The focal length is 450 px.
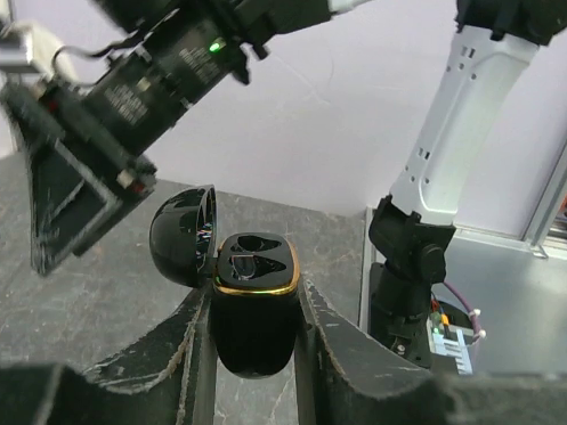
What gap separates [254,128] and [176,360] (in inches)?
30.20

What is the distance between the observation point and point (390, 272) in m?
0.54

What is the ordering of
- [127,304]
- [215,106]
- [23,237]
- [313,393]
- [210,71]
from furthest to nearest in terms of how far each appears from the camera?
[215,106], [23,237], [127,304], [210,71], [313,393]

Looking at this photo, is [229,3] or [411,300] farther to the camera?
[411,300]

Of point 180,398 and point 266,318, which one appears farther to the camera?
point 266,318

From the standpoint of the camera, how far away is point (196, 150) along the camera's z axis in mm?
860

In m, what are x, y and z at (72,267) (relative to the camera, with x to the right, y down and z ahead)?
(-0.277, 0.072, 0.571)

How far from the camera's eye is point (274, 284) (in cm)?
11.8

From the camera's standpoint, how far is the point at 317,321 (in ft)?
0.34

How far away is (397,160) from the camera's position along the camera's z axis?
0.81 m

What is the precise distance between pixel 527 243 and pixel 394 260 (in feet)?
1.42

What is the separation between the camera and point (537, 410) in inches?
1.26

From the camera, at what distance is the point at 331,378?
0.244 feet

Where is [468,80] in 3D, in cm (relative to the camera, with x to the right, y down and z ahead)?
(17.0, -12.2, 42.4)

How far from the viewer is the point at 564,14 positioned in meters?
0.39

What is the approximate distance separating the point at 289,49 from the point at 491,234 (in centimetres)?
48.5

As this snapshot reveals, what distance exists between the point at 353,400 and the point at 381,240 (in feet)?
1.55

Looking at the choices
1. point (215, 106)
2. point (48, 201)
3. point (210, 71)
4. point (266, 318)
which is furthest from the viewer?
point (215, 106)

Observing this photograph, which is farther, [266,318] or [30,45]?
[30,45]

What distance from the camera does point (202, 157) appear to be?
86.3cm

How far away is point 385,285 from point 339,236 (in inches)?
8.29

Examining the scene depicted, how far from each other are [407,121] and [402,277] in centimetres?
34.8

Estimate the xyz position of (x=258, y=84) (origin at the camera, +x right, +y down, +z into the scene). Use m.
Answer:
(-0.045, -0.223, 0.792)
